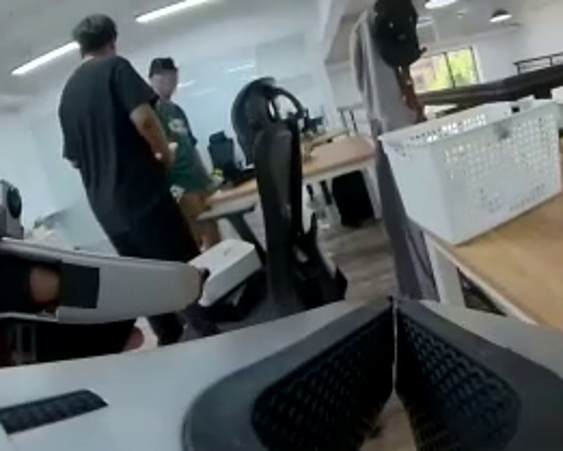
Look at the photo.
Prompt: Find the depth of the surface at <400, 169>.
Response: 635 millimeters

Prompt: Find the distance between the surface at <456, 277> and the camera.
Response: 731 millimeters

Prompt: What's the camera depth reading for the surface at <253, 74>?
Response: 4719 millimeters

